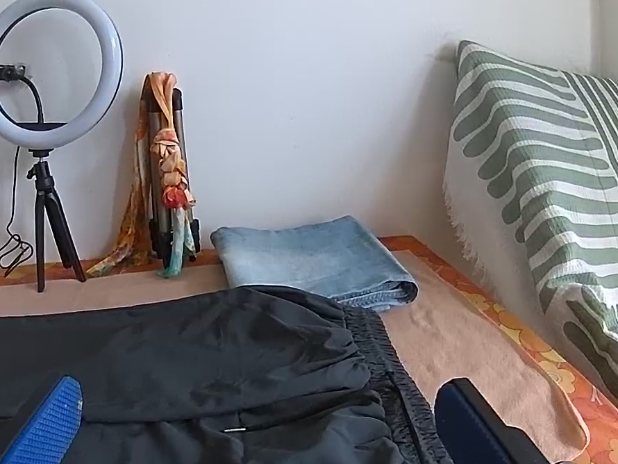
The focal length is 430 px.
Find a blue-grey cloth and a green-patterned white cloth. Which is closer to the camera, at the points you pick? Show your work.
Blue-grey cloth: at (339, 261), depth ≈ 66.2 cm
Green-patterned white cloth: at (558, 195), depth ≈ 55.2 cm
Comparison: 55.2 < 66.2
Closer: green-patterned white cloth
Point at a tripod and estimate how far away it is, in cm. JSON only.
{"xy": [49, 205], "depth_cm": 64.3}
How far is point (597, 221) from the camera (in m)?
0.560
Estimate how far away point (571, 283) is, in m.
0.508
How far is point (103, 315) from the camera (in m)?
0.572
